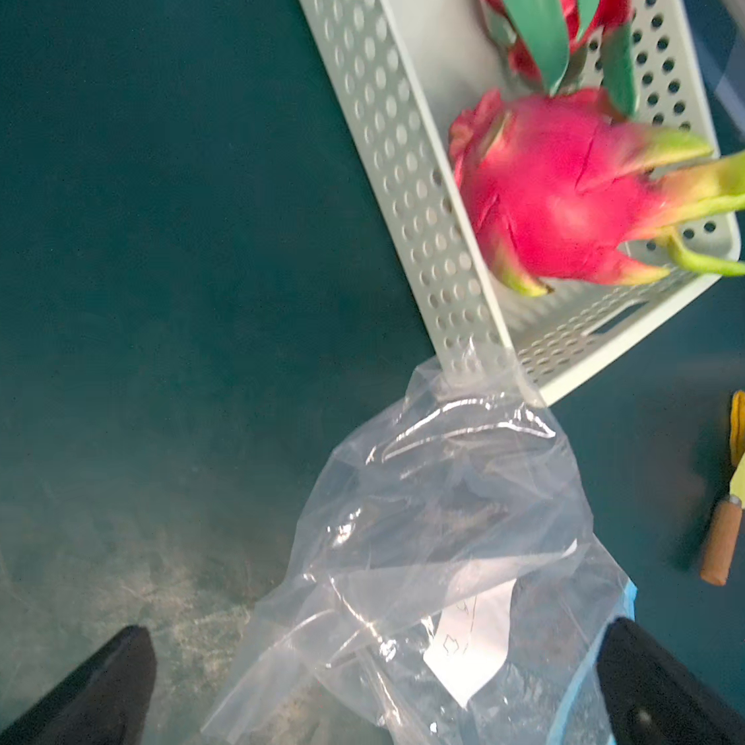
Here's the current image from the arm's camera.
the pink dragon fruit located at 559,191 horizontal side vs hand:
right
Cam view up-or-down from the gripper's centerline for the pink dragon fruit located at 559,191:
up
gripper tip distance to the white perforated basket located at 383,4:
24.0 centimeters
the pink dragon fruit located at 559,191 offset from fingertips along pointing direction:
20.5 centimeters
